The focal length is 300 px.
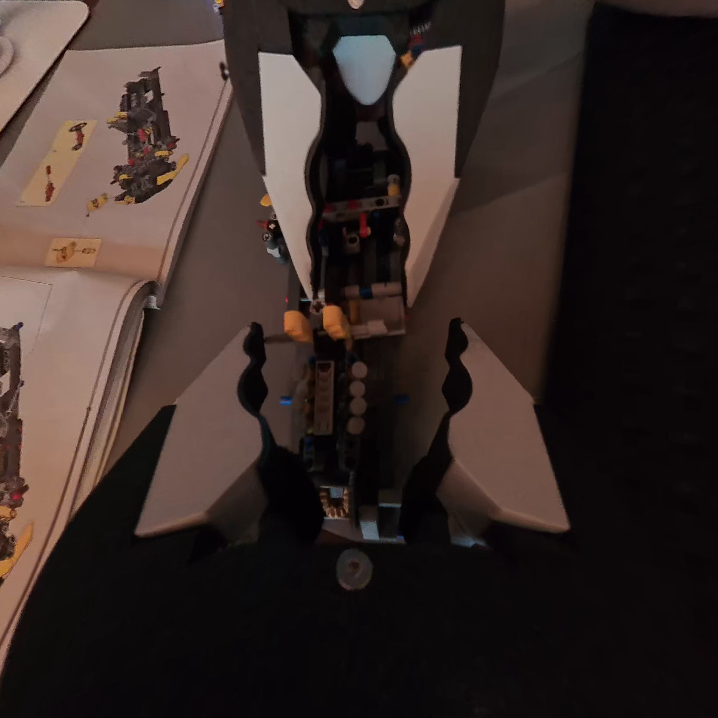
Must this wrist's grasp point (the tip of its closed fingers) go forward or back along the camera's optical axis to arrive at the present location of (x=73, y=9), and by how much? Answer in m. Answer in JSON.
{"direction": "forward", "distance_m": 0.173}

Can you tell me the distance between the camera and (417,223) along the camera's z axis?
13.7 centimetres

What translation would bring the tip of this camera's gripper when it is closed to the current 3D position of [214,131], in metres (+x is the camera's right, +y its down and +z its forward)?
(-0.119, -0.174, 0.096)

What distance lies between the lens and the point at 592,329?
153mm

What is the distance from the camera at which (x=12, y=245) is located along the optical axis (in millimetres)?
231

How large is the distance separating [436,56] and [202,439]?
5.89 inches

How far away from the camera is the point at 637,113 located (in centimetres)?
18.6

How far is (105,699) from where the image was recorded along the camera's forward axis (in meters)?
0.038

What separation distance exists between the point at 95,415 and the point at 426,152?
22.2 centimetres

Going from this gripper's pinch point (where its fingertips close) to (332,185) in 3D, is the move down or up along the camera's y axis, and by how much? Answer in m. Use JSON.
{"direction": "up", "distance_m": 0.092}

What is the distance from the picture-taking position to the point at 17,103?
0.939 ft

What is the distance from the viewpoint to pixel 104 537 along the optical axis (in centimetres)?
5.7

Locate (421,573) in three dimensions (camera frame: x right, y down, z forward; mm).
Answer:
(10, 35, 49)

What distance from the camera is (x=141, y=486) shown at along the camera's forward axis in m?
0.066

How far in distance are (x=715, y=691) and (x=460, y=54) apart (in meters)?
0.242

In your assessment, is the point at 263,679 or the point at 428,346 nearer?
the point at 263,679

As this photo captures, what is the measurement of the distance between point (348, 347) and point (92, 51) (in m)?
0.432

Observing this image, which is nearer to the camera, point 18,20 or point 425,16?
point 425,16

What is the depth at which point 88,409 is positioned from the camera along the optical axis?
6.94 inches

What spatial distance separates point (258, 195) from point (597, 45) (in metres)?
0.270

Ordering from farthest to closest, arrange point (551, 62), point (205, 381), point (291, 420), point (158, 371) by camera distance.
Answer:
point (551, 62), point (158, 371), point (291, 420), point (205, 381)

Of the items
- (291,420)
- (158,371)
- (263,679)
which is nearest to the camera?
(263,679)

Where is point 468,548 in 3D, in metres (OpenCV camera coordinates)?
(0.019, 0.033, 0.053)

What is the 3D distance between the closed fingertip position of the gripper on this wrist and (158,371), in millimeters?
135

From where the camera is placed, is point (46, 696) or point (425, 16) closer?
point (46, 696)

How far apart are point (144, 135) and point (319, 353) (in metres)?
0.279

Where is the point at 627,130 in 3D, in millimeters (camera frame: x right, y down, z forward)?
(163, -139, 183)
